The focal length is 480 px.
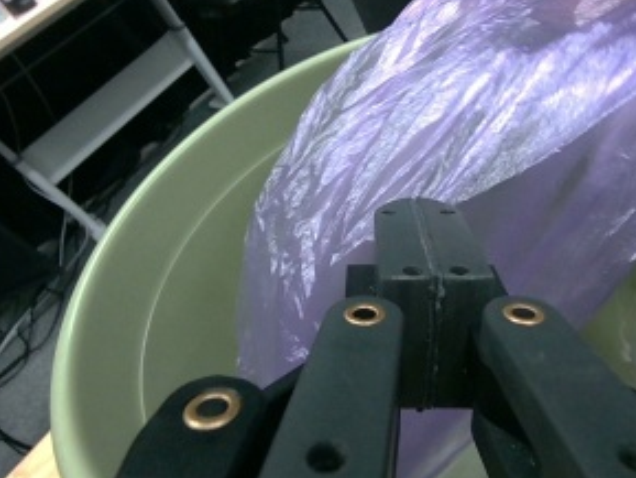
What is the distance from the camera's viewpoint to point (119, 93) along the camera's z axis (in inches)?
73.47

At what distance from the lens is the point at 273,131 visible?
0.785ft

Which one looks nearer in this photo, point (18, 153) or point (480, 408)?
point (480, 408)

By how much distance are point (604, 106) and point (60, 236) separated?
2.046m

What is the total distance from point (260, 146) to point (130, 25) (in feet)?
6.395

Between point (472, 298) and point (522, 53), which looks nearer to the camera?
point (472, 298)

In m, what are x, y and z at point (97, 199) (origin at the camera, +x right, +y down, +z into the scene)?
(-0.880, -0.161, 2.048)

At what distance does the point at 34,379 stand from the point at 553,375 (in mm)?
1764

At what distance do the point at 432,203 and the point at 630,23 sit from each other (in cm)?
9.3

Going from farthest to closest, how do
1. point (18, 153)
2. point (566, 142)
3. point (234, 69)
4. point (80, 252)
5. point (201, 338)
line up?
point (234, 69)
point (80, 252)
point (18, 153)
point (201, 338)
point (566, 142)

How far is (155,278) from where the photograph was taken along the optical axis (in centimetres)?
21.5

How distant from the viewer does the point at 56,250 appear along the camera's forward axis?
187.9 cm

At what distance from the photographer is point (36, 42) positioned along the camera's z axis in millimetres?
1729

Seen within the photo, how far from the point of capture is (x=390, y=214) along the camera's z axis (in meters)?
0.119

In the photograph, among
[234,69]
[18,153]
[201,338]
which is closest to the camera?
[201,338]

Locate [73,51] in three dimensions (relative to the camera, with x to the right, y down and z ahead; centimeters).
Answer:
(-86.7, -67.2, 181.4)

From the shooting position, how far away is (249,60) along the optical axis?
7.590 ft

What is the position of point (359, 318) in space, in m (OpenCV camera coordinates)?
(0.007, 0.013, 0.076)

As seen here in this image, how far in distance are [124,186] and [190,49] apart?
0.617 m

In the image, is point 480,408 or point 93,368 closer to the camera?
point 480,408

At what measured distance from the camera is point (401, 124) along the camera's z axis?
167 millimetres

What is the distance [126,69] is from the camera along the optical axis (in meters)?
1.881

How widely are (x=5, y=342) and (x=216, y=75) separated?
122.3 cm
